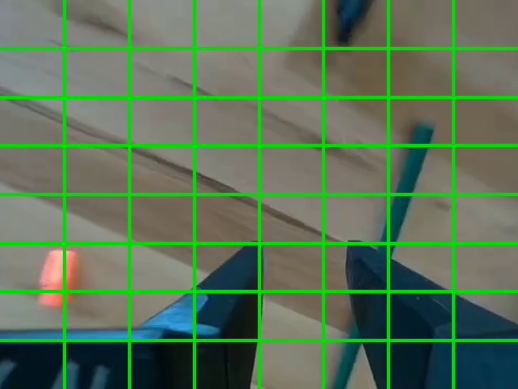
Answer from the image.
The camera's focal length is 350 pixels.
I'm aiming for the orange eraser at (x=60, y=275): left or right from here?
left
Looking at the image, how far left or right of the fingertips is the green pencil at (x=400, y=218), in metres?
0.047 to the right
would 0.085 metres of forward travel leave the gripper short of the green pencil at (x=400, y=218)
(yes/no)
no
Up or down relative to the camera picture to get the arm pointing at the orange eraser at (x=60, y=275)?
down
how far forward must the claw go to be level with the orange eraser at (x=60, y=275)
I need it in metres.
0.045
